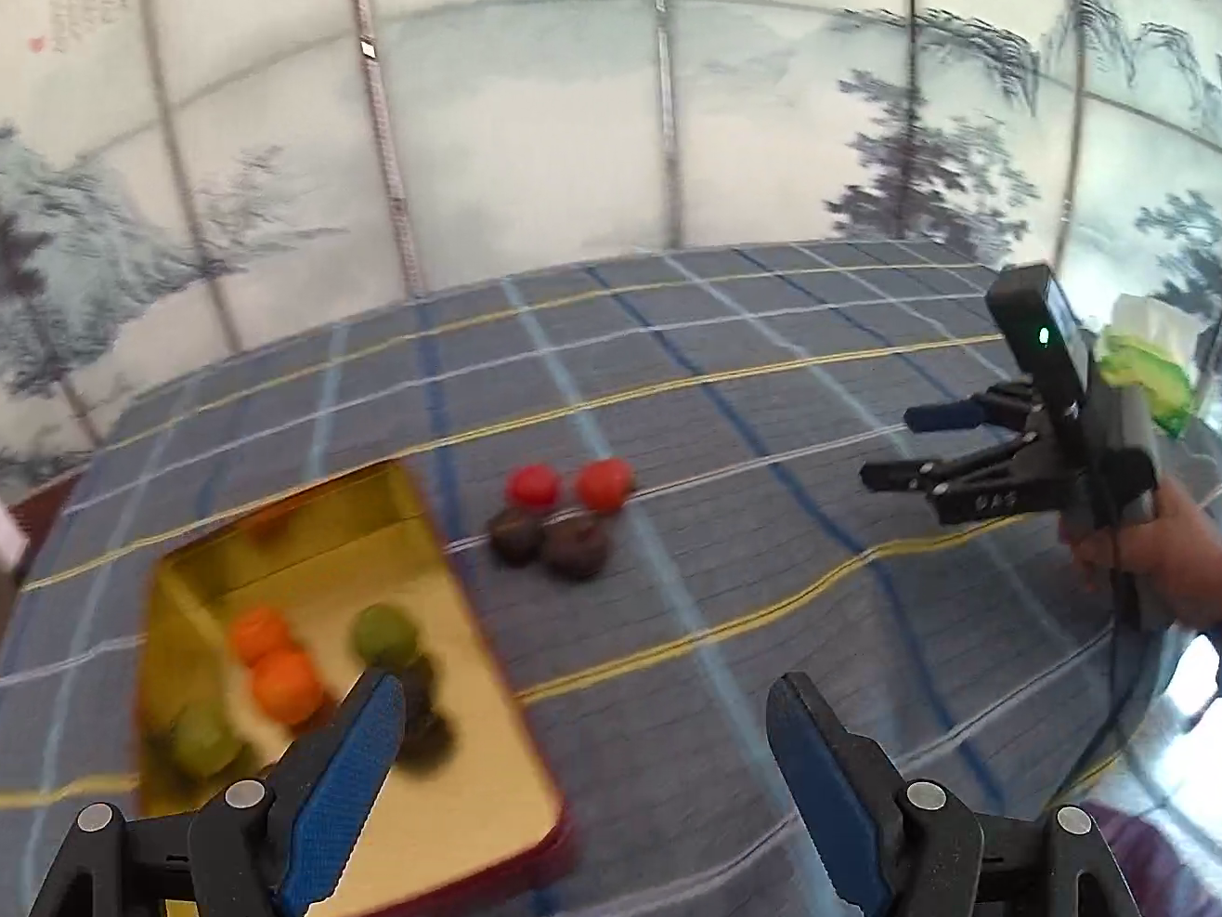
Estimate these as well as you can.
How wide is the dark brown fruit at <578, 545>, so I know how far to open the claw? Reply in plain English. I'd say 3.5 centimetres.
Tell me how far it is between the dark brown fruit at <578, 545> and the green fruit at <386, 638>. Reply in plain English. My estimate is 10.9 centimetres.
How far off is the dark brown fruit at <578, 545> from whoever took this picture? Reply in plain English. Close to 29.9 centimetres.
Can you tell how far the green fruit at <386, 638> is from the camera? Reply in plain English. Somewhere near 25.0 centimetres.
